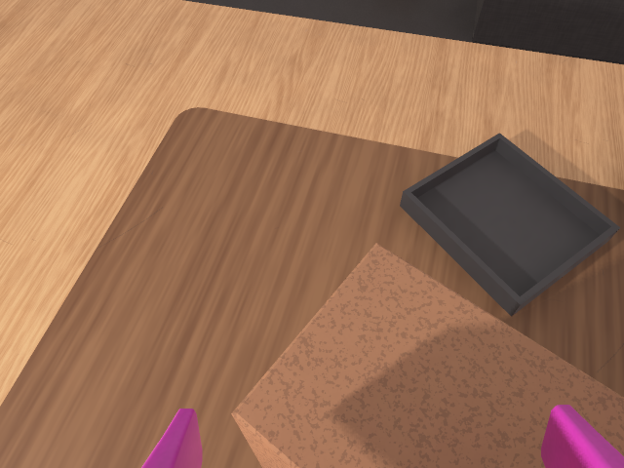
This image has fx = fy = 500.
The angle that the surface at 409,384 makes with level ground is 0°.
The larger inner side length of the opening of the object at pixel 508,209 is 9.1 cm.
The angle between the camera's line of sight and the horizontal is 57°.
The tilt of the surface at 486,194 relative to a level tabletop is 0°.
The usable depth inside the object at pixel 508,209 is 1.2 cm.
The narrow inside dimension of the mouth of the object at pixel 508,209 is 8.1 cm.
